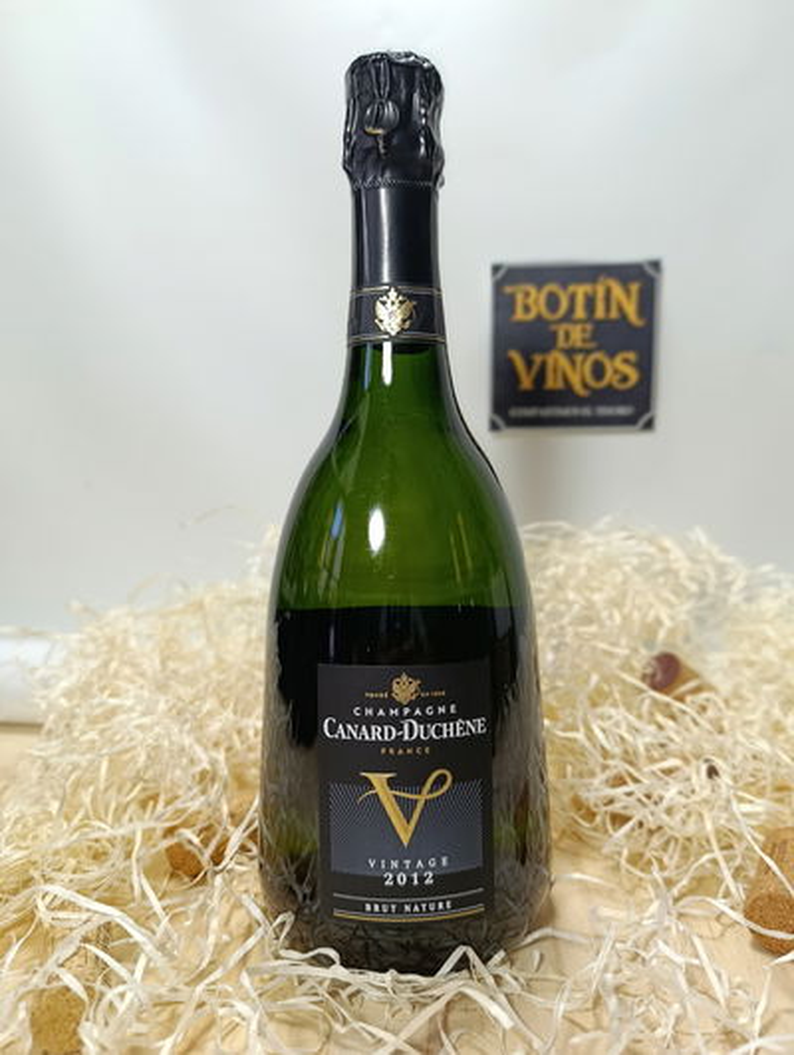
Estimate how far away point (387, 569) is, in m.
0.20
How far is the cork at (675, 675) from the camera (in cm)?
41.5
